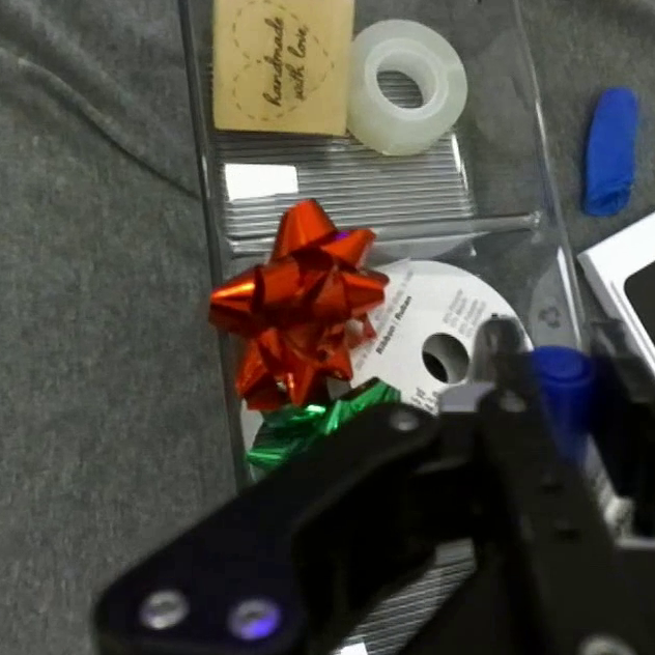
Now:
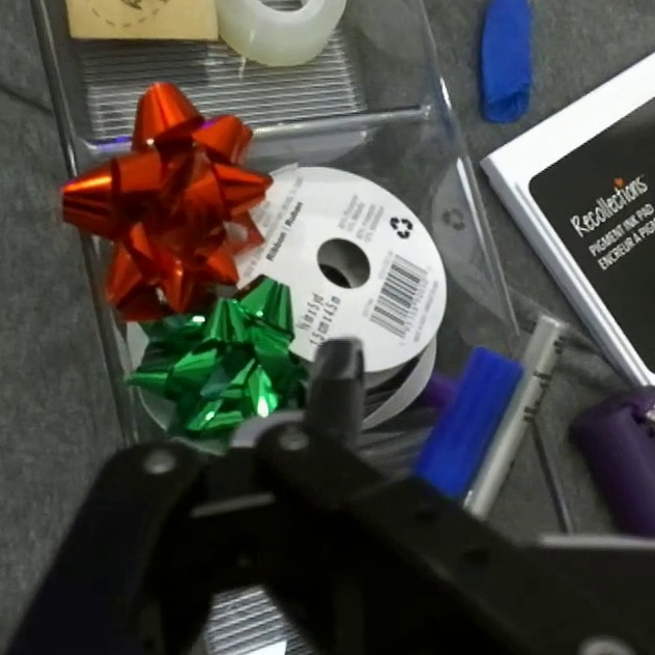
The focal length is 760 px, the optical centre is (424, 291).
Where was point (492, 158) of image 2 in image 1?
[590, 253]
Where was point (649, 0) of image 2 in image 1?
out of view
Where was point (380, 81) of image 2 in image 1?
[489, 172]
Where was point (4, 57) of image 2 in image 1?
[152, 140]
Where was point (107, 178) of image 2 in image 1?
[250, 285]
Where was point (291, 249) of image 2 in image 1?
[399, 342]
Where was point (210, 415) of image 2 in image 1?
hidden
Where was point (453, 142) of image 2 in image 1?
[555, 241]
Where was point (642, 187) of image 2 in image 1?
out of view
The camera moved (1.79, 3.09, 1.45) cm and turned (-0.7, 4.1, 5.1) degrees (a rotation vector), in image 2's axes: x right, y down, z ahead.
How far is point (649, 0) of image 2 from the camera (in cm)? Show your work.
Same point in image 1: out of view, so can't triangulate
Estimated depth ≈ 38.6 cm
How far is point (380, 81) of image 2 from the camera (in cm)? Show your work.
Same point in image 1: (489, 172)
Lens distortion: small
Without the rotation = (489, 172) rotated by (0.7, -4.1, -5.1) degrees = (423, 160)
Shift in y = 160 − 81 = 79 px
Pixels from centre = 160 − 291 = -131 px
Depth = (focal length × move down − pixels from centre × move ahead) / shift = (760 × 3.09 − (-131) × 1.45) / 79 = (2348.4 − (-189.95)) / 79 = 2538.35 / 79 = 32.1 cm
